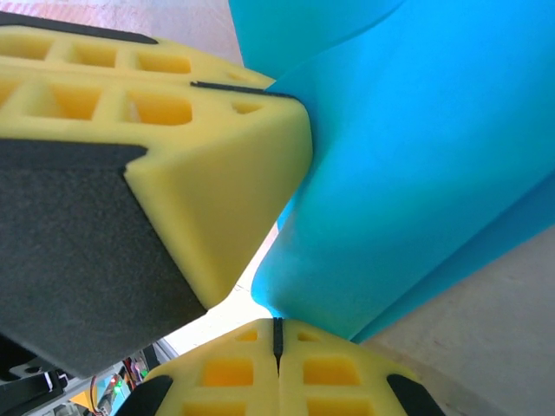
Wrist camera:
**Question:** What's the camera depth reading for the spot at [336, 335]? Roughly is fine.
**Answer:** 0.08m

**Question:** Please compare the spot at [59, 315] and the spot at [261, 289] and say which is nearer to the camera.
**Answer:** the spot at [59, 315]

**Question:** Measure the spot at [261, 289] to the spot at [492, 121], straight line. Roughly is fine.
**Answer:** 0.08m

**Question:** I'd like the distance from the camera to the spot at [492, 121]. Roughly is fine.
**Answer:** 0.05m

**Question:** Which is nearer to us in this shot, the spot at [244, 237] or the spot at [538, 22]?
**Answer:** the spot at [538, 22]

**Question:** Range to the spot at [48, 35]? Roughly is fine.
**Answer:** 0.06m

